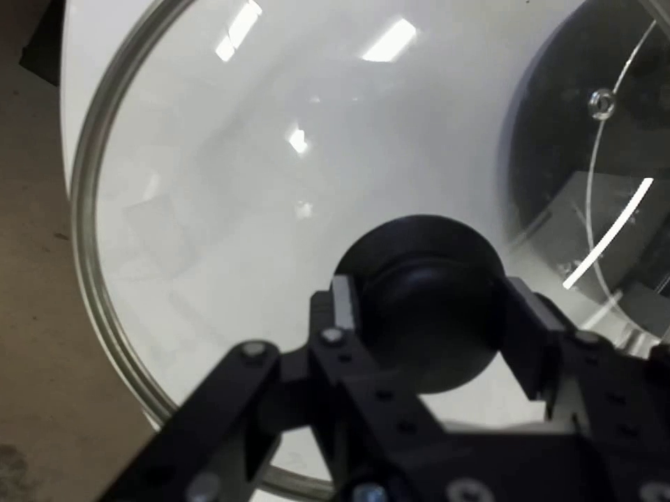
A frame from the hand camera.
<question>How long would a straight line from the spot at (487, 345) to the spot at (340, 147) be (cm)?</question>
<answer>22.5</answer>
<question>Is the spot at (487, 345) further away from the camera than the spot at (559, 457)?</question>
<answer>Yes</answer>
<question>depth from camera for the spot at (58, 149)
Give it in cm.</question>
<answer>104.4</answer>
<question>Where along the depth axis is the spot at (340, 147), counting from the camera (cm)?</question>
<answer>35.3</answer>
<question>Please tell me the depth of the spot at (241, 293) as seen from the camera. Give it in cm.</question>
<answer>37.6</answer>
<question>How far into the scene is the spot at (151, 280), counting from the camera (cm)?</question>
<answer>36.6</answer>
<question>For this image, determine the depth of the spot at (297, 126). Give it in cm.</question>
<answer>34.2</answer>
